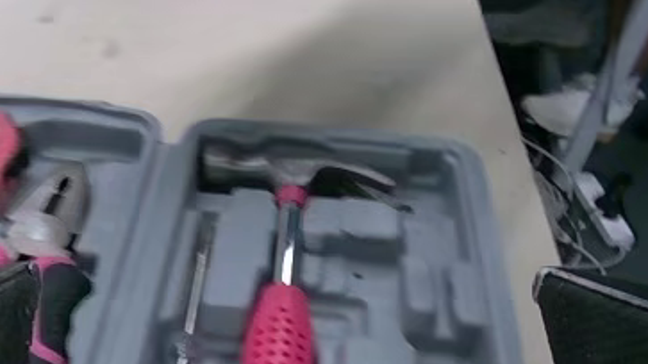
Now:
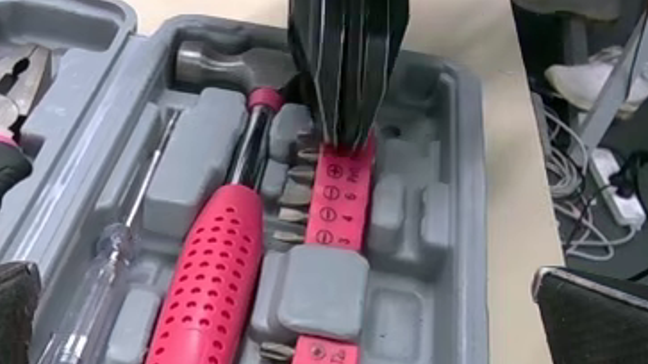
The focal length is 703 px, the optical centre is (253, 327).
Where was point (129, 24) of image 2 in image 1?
[155, 132]
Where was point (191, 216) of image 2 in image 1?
[246, 317]
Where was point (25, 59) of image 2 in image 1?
[67, 178]
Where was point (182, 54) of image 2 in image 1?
[208, 157]
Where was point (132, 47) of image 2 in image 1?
[162, 155]
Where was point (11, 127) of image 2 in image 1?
[67, 247]
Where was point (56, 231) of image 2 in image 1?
[127, 345]
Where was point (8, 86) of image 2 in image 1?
[56, 206]
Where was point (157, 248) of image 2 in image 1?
[217, 348]
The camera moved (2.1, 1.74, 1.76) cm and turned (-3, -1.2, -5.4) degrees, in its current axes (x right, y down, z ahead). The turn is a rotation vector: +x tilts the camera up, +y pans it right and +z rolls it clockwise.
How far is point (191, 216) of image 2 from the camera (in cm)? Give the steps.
Same point in image 1: (246, 317)
Lens distortion: small
Corrected for the turn = (246, 317) rotated by (3, 1.2, 5.4) degrees = (263, 280)
Parallax in x = 263 - 191 = 72 px
Pixels from centre = 263 - 253 = 10 px
Depth = (focal length · move right - pixels from centre · move ahead) / parallax = (703 · 2.1 - 10 · 1.76) / 72 = (1476.3 - 17.6) / 72 = 1458.7 / 72 = 20.3 cm
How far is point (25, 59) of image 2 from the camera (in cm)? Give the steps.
Same point in image 1: (67, 178)
Lens distortion: small
Corrected for the turn = (67, 178) rotated by (3, 1.2, 5.4) degrees = (97, 124)
Parallax in x = 97 - 25 = 72 px
Pixels from centre = 97 - 253 = -156 px
Depth = (focal length · move right - pixels from centre · move ahead) / parallax = (703 · 2.1 - (-156) · 1.76) / 72 = (1476.3 - (-274.56)) / 72 = 1750.86 / 72 = 24.3 cm
